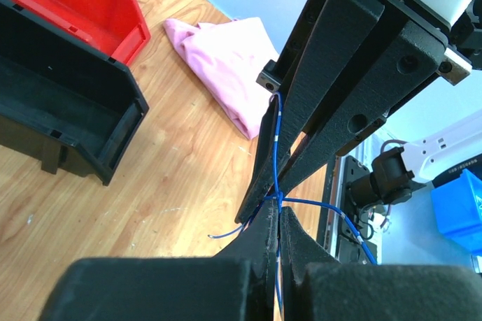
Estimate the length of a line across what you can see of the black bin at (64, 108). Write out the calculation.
Physical span ≈ 12.9 cm
Edge pixels: (13, 148), (72, 37)
Apparent span = √((72 - 13)² + (148 - 37)²) = 126 px
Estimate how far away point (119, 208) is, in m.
0.346
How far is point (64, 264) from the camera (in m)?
0.293
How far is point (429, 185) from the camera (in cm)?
86.9
